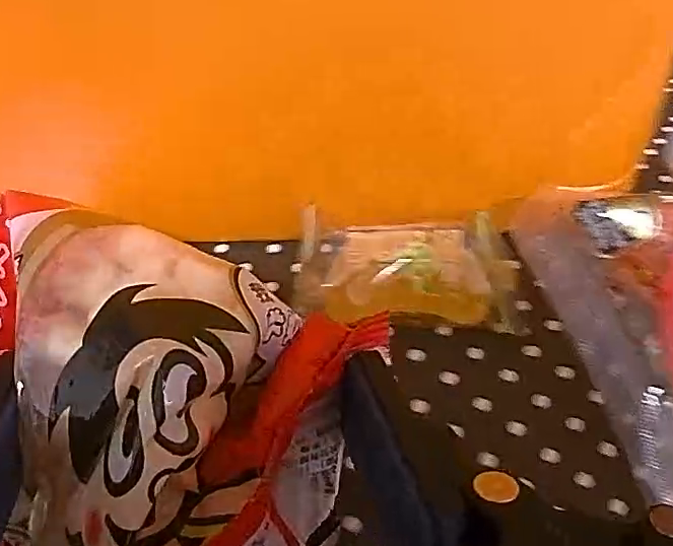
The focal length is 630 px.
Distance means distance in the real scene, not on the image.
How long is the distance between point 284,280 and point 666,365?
120 mm

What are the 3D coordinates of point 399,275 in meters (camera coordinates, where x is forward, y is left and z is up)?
(0.183, -0.018, -0.001)

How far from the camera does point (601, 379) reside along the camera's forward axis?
0.542ft

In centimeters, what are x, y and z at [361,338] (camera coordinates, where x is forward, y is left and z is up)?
(12.4, -0.5, -1.3)

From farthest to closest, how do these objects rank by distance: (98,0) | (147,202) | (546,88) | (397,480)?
(147,202)
(546,88)
(98,0)
(397,480)

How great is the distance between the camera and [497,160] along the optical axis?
18.7 cm

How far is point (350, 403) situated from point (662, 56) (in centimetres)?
13.7

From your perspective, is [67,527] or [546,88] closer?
[67,527]

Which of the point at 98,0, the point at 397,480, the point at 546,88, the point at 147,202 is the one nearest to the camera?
the point at 397,480

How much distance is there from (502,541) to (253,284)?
2.68 inches

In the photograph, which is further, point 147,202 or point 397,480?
point 147,202

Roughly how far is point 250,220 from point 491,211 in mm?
80

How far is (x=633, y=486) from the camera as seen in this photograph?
0.499 ft

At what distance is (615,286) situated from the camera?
0.169m

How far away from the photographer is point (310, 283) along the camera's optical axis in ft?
0.622

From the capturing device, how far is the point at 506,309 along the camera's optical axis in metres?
0.190

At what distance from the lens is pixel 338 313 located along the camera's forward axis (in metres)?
0.185

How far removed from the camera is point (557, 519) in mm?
82

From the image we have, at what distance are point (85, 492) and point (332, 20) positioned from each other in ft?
0.395

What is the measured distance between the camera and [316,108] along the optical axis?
0.169 m

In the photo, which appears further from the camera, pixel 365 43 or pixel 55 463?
pixel 365 43

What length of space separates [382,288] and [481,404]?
0.146 feet

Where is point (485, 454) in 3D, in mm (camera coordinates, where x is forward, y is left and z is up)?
(162, -42, -49)
